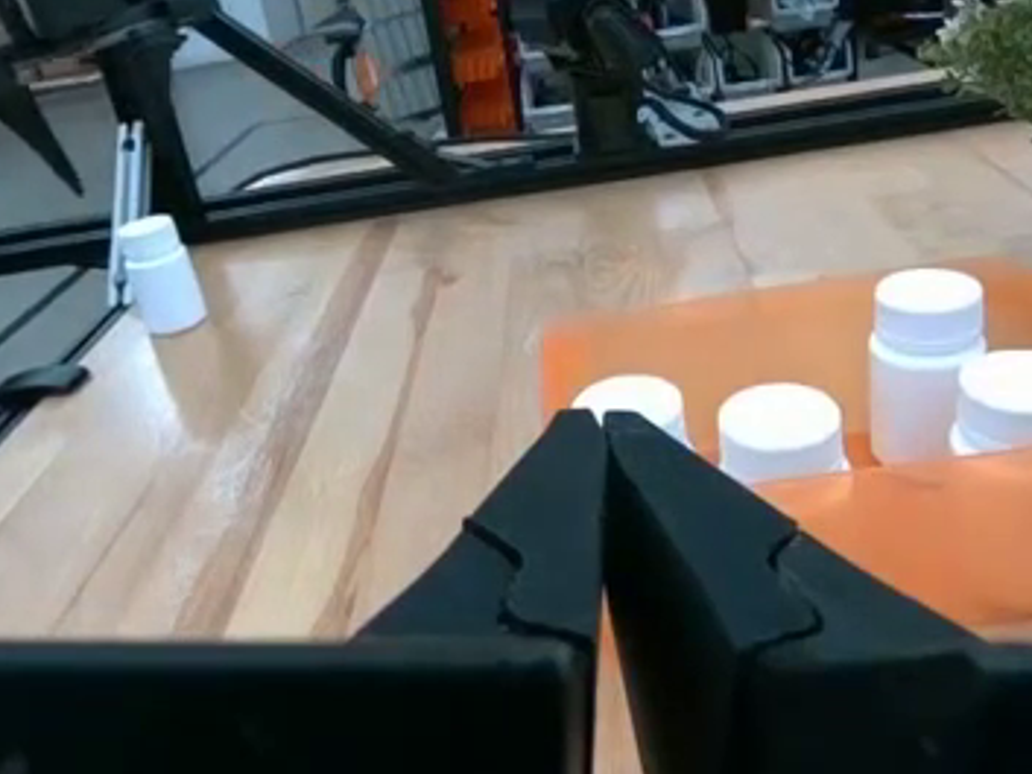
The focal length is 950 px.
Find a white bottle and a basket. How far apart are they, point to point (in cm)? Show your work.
White bottle: at (168, 296), depth: about 60.7 cm
Basket: at (1007, 533), depth: about 26.6 cm
Difference in the image plane: about 36.4 cm
Depth difference = 60.7 - 26.6 = 34.1 cm
Total distance = sqrt(difference in the image plane^2 + depth difference^2) = sqrt(36.4^2 + 34.1^2) = 49.9 cm
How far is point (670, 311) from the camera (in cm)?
37.4
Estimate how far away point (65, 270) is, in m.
0.799
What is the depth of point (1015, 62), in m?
0.400
